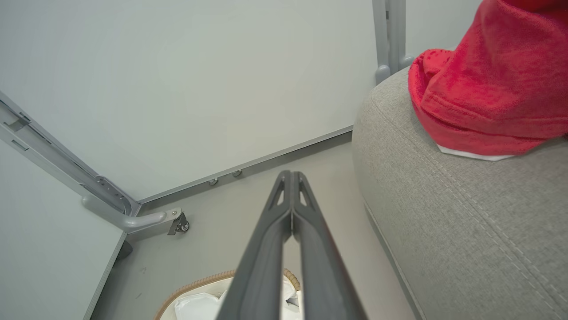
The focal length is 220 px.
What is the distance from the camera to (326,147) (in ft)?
2.56

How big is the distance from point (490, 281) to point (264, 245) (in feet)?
0.66

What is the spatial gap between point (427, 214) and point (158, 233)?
2.741 ft

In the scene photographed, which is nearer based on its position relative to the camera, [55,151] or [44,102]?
[44,102]

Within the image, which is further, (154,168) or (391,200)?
(154,168)

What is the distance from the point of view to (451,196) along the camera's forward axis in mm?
197

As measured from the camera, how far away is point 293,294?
36.7 centimetres

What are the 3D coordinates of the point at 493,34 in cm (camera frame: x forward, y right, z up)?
(13.9, 14.1, 8.5)

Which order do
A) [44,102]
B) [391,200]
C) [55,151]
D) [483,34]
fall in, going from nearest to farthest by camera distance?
[483,34] < [391,200] < [44,102] < [55,151]

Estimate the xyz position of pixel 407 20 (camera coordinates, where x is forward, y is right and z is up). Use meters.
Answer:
(0.522, 0.304, 0.341)

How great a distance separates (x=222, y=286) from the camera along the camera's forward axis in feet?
1.36

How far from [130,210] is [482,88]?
982mm

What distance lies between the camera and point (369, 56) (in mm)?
569

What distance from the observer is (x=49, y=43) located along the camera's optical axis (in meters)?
0.46

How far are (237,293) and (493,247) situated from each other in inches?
8.08

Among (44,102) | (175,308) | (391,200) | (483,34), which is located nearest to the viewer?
(483,34)

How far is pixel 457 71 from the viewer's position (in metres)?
0.18

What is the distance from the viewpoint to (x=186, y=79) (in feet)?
1.82

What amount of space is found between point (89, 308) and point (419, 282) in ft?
2.50

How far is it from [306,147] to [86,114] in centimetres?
67.8

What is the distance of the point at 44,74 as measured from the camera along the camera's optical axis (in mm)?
501

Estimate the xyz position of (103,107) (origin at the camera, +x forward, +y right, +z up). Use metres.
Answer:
(0.576, -0.488, 0.140)

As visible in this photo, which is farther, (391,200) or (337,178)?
(337,178)
